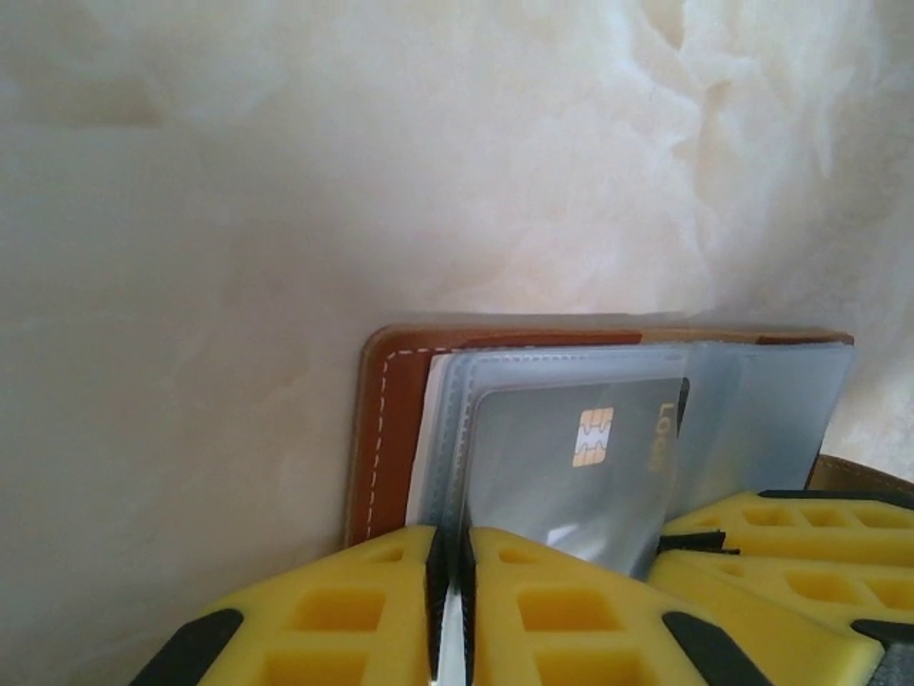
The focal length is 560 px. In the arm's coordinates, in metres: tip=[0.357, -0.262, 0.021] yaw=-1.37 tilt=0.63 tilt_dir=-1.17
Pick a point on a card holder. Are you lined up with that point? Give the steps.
Card holder: pixel (387, 430)
Spot straight below the gripper: (450, 551)
Error right in the image ≈ -0.009 m
Error up in the image ≈ 0.024 m
Image right, in the arm's axes = (cos(yaw), sin(yaw)) = (cos(-1.37), sin(-1.37)) = (0.199, -0.980)
Image up, in the arm's axes = (-sin(yaw), cos(yaw)) = (0.980, 0.199)
Move = error right · image right + error up · image up = -0.009 · (0.199, -0.980) + 0.024 · (0.980, 0.199) = (0.022, 0.014) m
New position = tip + move = (0.357, -0.262) + (0.022, 0.014) = (0.379, -0.248) m
Length of the move = √(0.022² + 0.014²) = 0.026 m
Lined up (within 0.02 m)? 0.026 ≥ 0.02, so no
